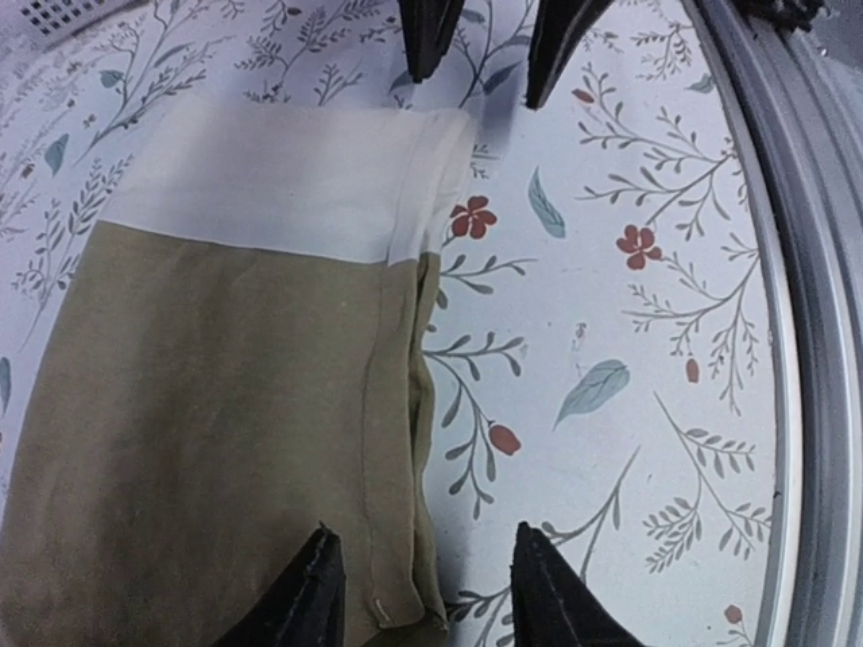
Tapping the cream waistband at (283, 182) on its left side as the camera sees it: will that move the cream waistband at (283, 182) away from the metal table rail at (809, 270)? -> No
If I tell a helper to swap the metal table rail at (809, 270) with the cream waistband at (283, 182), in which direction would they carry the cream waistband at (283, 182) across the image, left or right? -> Right
